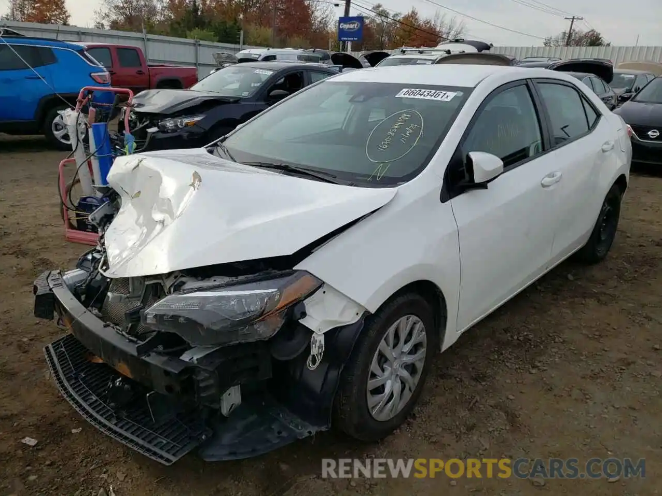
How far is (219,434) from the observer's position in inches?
83.4

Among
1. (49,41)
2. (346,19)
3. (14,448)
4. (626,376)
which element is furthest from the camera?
(346,19)

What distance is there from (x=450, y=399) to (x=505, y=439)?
0.37m

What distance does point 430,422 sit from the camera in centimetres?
274

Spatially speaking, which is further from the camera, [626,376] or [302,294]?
[626,376]

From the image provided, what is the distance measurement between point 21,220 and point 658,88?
10.5 meters

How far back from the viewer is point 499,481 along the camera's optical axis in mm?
2402

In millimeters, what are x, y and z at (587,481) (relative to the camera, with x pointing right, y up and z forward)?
(1165, -1065, 2408)

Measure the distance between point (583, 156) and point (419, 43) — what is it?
166 ft

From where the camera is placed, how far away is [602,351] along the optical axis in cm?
346

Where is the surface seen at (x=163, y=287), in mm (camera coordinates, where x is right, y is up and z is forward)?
(-705, -168, 2228)

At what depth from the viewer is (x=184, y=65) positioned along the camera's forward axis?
75.9 ft

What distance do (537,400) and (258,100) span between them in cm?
616

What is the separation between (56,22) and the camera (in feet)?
122

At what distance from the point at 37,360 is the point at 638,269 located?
4.84 meters

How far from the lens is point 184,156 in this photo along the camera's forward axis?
3112mm

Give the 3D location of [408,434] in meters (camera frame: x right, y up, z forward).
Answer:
(0.39, -0.93, 2.65)

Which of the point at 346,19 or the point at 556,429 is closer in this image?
the point at 556,429

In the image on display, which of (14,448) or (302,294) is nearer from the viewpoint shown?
(302,294)

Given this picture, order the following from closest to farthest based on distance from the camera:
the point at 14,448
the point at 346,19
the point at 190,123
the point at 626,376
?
the point at 14,448, the point at 626,376, the point at 190,123, the point at 346,19

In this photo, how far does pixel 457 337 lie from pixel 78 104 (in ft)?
15.1

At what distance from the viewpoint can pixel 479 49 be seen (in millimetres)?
12026

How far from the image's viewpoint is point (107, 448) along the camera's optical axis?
250 centimetres
